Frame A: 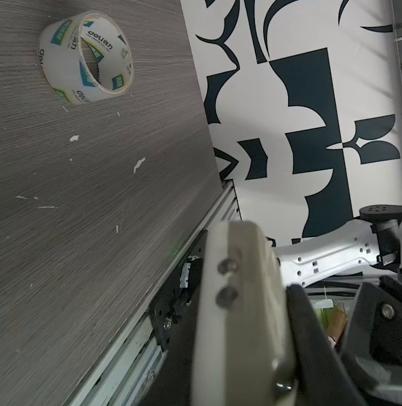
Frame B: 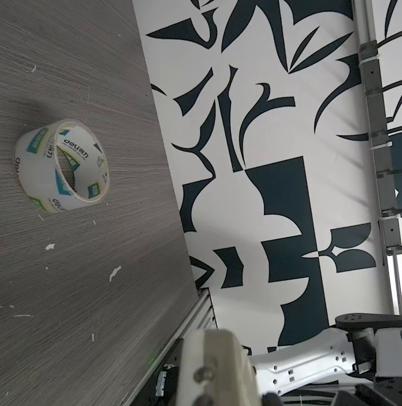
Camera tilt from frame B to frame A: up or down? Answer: down
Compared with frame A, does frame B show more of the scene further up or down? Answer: up
